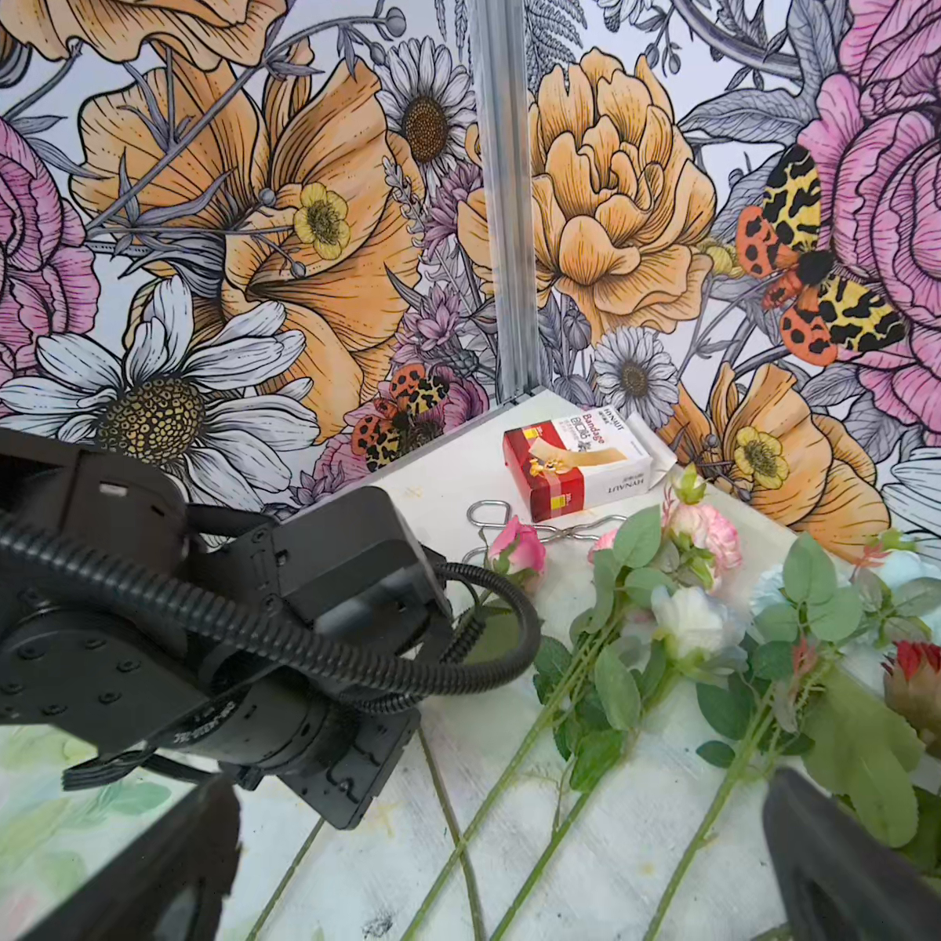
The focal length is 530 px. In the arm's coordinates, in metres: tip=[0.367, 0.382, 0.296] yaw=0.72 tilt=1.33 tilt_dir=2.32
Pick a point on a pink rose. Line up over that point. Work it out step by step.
Pink rose: pixel (517, 546)
Where the gripper would land: below the picture
Gap right in the picture ≈ -0.010 m
Gap up in the picture ≈ 0.276 m
Picture right, in the arm's axes = (cos(yaw), sin(yaw)) = (cos(0.72), sin(0.72)) = (0.752, 0.659)
Picture up, in the arm's axes = (-sin(yaw), cos(yaw)) = (-0.659, 0.752)
Move = gap right · picture right + gap up · picture up = -0.010 · (0.752, 0.659) + 0.276 · (-0.659, 0.752) = (-0.189, 0.201) m
New position = tip + move = (0.367, 0.382) + (-0.189, 0.201) = (0.178, 0.583) m
Length of the move = √((-0.189)² + 0.201²) = 0.276 m
Lined up before the move (within 0.02 m)? 0.276 ≥ 0.02, so no
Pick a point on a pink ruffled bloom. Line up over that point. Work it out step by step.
Pink ruffled bloom: pixel (706, 526)
Where the gripper would land: below the picture
Gap right in the picture ≈ 0.145 m
Gap up in the picture ≈ 0.270 m
Picture right, in the arm's axes = (cos(yaw), sin(yaw)) = (cos(0.72), sin(0.72)) = (0.752, 0.659)
Picture up, in the arm's axes = (-sin(yaw), cos(yaw)) = (-0.659, 0.752)
Move = gap right · picture right + gap up · picture up = 0.145 · (0.752, 0.659) + 0.270 · (-0.659, 0.752) = (-0.069, 0.299) m
New position = tip + move = (0.367, 0.382) + (-0.069, 0.299) = (0.298, 0.681) m
Length of the move = √((-0.069)² + 0.299²) = 0.307 m
Lined up before the move (within 0.02 m)? 0.307 ≥ 0.02, so no
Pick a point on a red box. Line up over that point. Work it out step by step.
Red box: pixel (573, 471)
Where the gripper would land: below the picture
Gap right in the picture ≈ 0.048 m
Gap up in the picture ≈ 0.376 m
Picture right, in the arm's axes = (cos(yaw), sin(yaw)) = (cos(0.72), sin(0.72)) = (0.752, 0.659)
Picture up, in the arm's axes = (-sin(yaw), cos(yaw)) = (-0.659, 0.752)
Move = gap right · picture right + gap up · picture up = 0.048 · (0.752, 0.659) + 0.376 · (-0.659, 0.752) = (-0.212, 0.314) m
New position = tip + move = (0.367, 0.382) + (-0.212, 0.314) = (0.155, 0.696) m
Length of the move = √((-0.212)² + 0.314²) = 0.379 m
Lined up before the move (within 0.02 m)? 0.379 ≥ 0.02, so no
